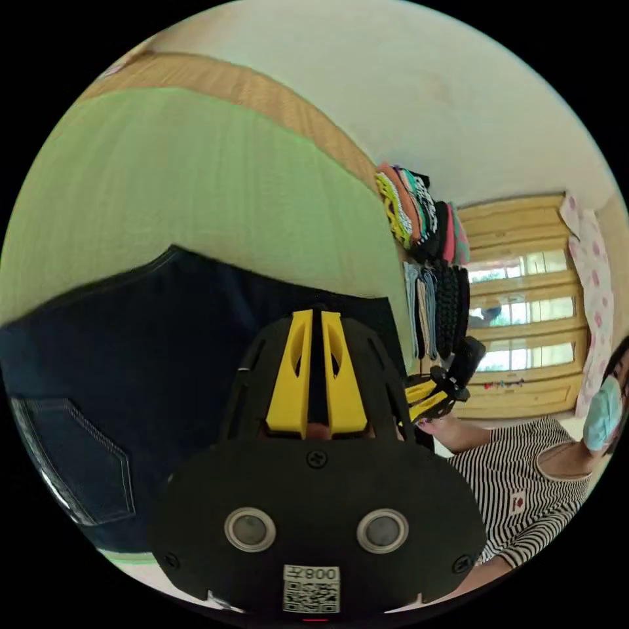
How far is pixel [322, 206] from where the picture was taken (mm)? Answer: 443 millimeters
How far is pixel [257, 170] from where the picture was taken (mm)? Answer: 294 millimeters
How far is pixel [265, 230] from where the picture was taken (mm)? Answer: 316 millimeters
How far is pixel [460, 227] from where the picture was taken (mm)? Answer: 1004 millimeters
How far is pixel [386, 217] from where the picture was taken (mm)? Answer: 841 millimeters
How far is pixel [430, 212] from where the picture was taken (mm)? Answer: 761 millimeters
